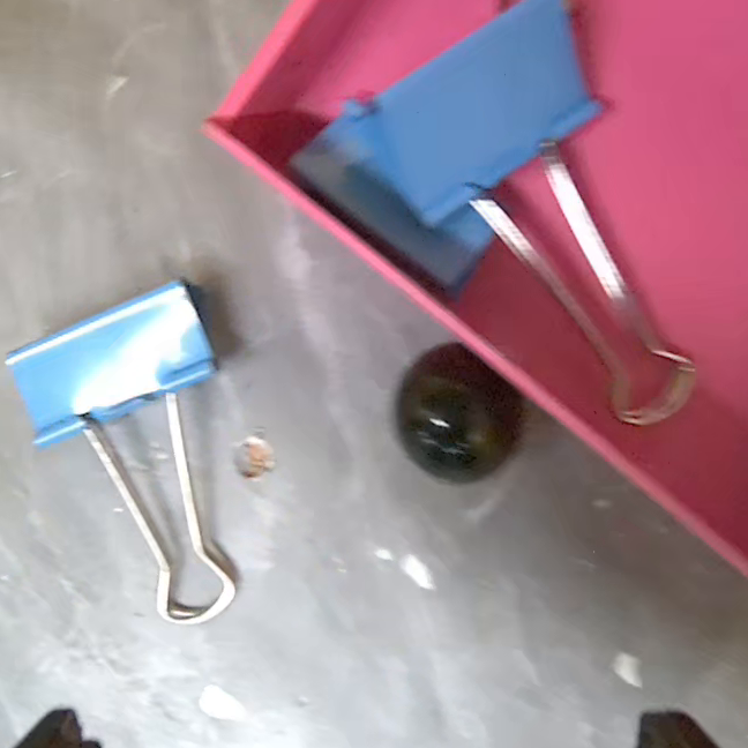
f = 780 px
Q: Tell me if the black knob seen at (455, 398) would slide into a 2 in opening without touching the sides. (Y/N)
A: Y
Q: What's the distance from my viewpoint to the black knob seen at (455, 398)? Give it in inches. Just the number.
A: 7
